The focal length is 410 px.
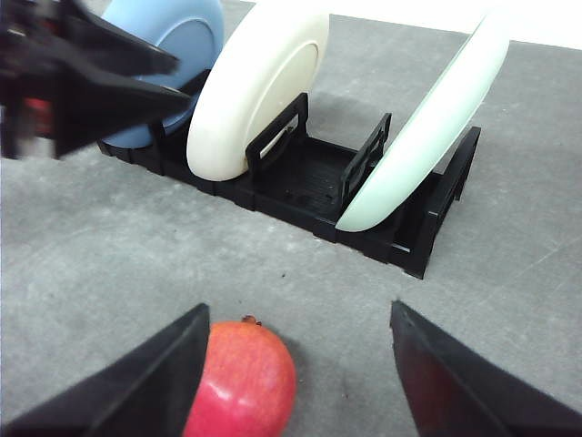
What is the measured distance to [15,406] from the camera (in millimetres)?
295

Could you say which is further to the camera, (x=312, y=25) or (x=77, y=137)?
(x=312, y=25)

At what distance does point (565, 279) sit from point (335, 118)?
0.302 metres

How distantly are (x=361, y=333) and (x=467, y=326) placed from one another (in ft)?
0.268

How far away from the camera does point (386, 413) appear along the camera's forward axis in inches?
10.97

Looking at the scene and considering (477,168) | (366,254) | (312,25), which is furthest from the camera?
(477,168)

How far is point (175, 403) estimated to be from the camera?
9.7 cm

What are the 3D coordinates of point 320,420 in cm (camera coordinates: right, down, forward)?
(1.5, 13.7, 27.9)

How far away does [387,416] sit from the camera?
0.277 m

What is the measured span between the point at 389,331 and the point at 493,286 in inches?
3.83

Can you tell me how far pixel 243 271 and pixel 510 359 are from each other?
0.219 meters

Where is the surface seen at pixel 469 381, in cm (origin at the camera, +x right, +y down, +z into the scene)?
(3.3, 3.2, 8.1)

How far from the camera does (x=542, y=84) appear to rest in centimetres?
53.5

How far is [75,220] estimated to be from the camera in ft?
1.375

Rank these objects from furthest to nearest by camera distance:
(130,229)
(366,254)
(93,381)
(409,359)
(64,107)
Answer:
1. (130,229)
2. (366,254)
3. (64,107)
4. (409,359)
5. (93,381)

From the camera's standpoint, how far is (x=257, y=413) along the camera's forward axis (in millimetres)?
227

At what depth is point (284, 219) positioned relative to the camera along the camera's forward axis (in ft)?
1.315

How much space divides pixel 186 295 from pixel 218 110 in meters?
0.157

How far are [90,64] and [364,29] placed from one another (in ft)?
1.793

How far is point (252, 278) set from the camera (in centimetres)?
35.9

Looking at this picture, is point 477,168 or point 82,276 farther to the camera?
point 477,168

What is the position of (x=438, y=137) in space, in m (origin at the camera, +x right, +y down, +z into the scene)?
(0.083, -0.047, 0.243)
